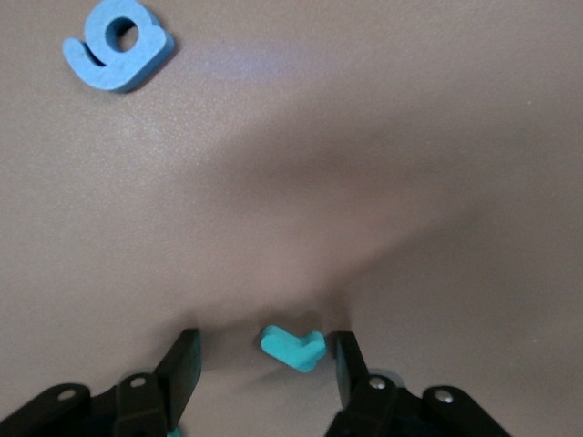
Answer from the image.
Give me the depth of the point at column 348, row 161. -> 0.141 meters
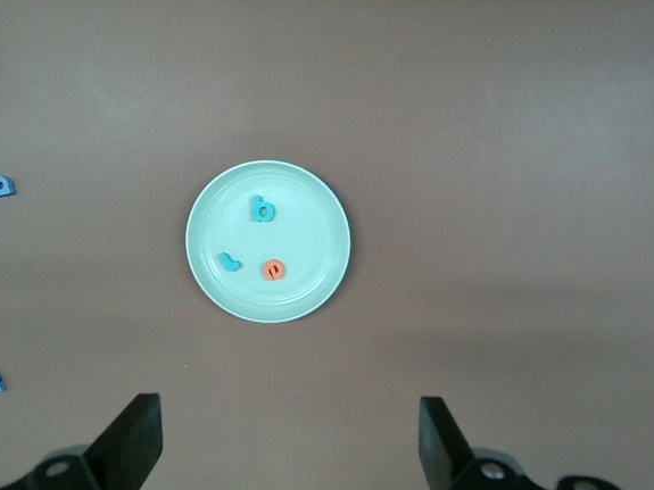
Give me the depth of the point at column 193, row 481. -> 0.606 meters
